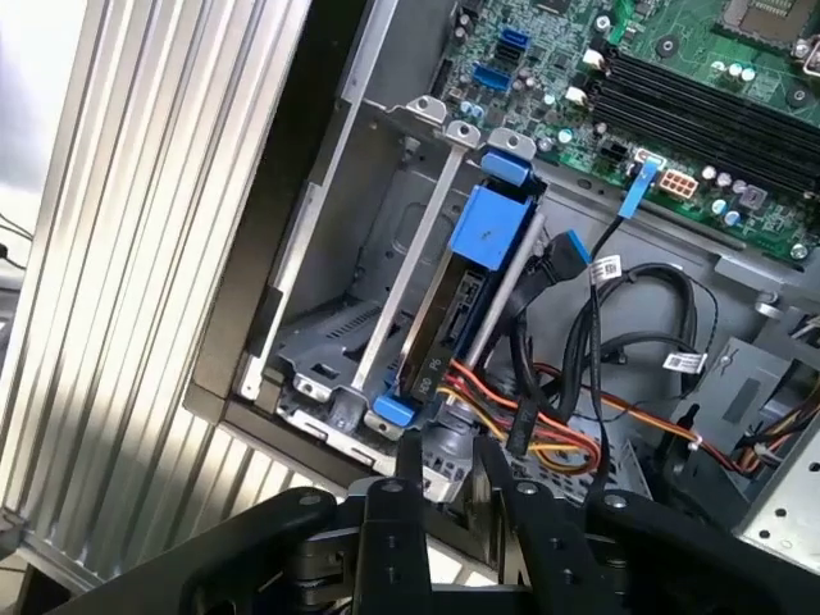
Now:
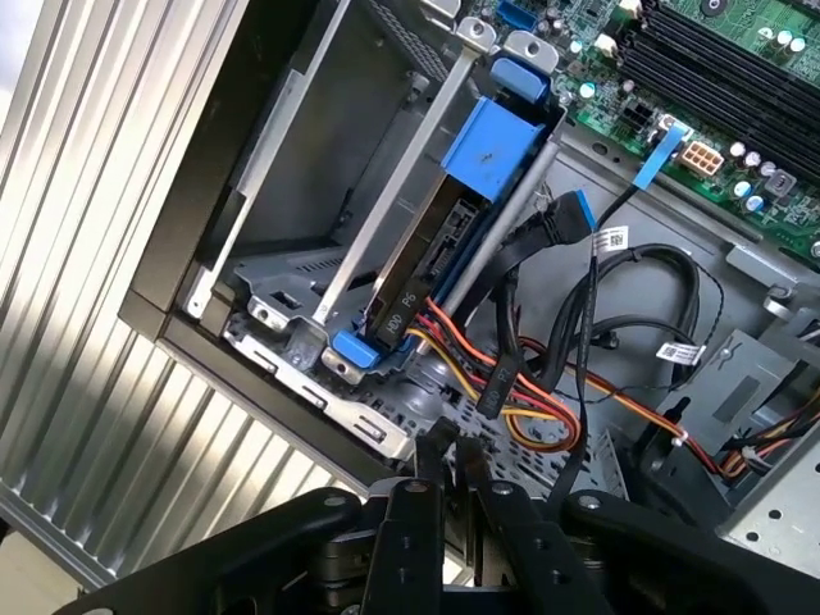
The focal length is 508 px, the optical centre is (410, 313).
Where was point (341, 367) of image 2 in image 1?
[382, 426]
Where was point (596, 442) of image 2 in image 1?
[619, 452]
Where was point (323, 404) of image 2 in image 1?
[371, 461]
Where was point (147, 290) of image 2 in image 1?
[206, 381]
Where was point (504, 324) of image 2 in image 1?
[520, 365]
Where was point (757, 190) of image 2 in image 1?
[733, 205]
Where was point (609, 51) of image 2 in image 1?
[580, 101]
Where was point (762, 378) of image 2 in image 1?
[763, 378]
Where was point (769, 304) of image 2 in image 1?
[760, 307]
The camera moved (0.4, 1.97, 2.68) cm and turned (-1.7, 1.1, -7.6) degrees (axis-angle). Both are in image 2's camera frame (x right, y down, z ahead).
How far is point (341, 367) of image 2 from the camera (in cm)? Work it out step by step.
Same point in image 1: (382, 426)
Lens distortion: small
Corrected for the turn = (382, 426) rotated by (1.7, -1.1, 7.6) degrees = (359, 405)
Disparity in y = 405 - 367 = 38 px
Pixels from centre = 405 - 313 = 92 px
Depth = (focal length * move down - pixels from centre * move ahead) / disparity = (508 * 1.97 - 92 * 2.68) / 38 = (1000.76 - 246.56) / 38 = 754.2 / 38 = 19.8 cm
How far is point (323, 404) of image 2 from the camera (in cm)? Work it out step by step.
Same point in image 1: (371, 461)
Lens distortion: small
Corrected for the turn = (371, 461) rotated by (1.7, -1.1, 7.6) degrees = (343, 438)
Disparity in y = 438 - 404 = 34 px
Pixels from centre = 438 - 313 = 125 px
Depth = (focal length * move down - pixels from centre * move ahead) / disparity = (508 * 1.97 - 125 * 2.68) / 34 = (1000.76 - 335) / 34 = 665.76 / 34 = 19.6 cm
